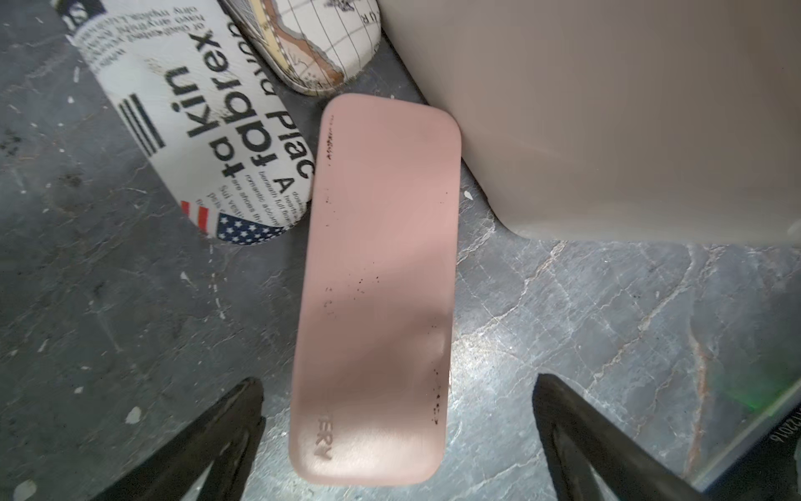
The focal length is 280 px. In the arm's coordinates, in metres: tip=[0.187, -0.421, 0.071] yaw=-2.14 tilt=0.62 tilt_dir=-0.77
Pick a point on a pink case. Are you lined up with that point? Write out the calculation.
Pink case: pixel (376, 307)
Going straight down, the gripper lands at: (391, 372)
Offset right in the picture ≈ -0.006 m
Offset up in the picture ≈ 0.026 m
Picture right, in the arm's axes = (cos(yaw), sin(yaw)) = (cos(-2.14), sin(-2.14)) = (-0.539, -0.842)
Picture up, in the arm's axes = (-sin(yaw), cos(yaw)) = (0.842, -0.539)
Move = offset right × picture right + offset up × picture up = -0.006 × (-0.539, -0.842) + 0.026 × (0.842, -0.539) = (0.025, -0.009) m
Target = tip + move = (0.187, -0.421) + (0.025, -0.009) = (0.212, -0.430) m
Distance to move = √(0.025² + (-0.009)²) = 0.027 m
Lined up (within 0.02 m)? 0.027 ≥ 0.02, so no
